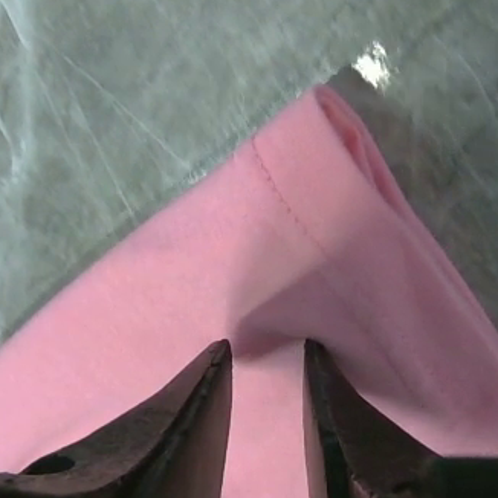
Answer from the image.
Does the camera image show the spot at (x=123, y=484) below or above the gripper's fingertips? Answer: below
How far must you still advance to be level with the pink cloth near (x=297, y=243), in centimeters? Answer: 0.9 centimetres
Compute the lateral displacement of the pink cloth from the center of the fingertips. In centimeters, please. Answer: 0.7 centimetres to the right
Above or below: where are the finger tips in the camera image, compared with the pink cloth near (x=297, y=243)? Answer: below
